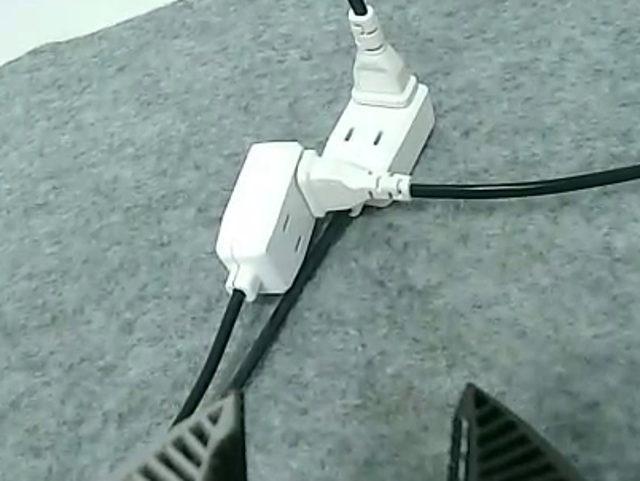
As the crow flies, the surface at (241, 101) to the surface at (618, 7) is 17 cm.
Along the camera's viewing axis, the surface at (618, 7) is 32 cm out.
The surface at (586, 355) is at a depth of 21 cm.
